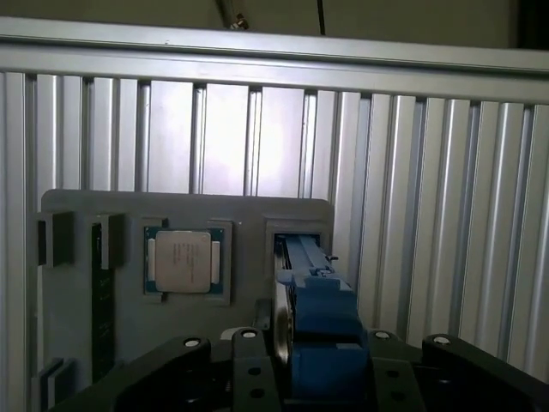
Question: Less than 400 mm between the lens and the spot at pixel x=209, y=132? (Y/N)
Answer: Y

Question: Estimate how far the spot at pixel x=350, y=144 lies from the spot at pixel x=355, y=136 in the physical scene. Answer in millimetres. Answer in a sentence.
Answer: The vector from the spot at pixel x=355, y=136 to the spot at pixel x=350, y=144 has a length of 7 mm.

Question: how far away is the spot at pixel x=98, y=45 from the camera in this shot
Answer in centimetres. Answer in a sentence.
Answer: From where the picture was taken, the spot at pixel x=98, y=45 is about 23.0 cm away.

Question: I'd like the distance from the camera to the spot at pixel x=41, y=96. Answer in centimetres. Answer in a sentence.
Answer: The camera sees the spot at pixel x=41, y=96 at a depth of 23.3 cm.

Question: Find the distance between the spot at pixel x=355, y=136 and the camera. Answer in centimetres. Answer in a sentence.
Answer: The camera is separated from the spot at pixel x=355, y=136 by 24.0 cm.

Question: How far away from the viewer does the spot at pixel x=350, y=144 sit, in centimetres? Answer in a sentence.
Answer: Looking through the camera, the spot at pixel x=350, y=144 is about 24.0 cm away.

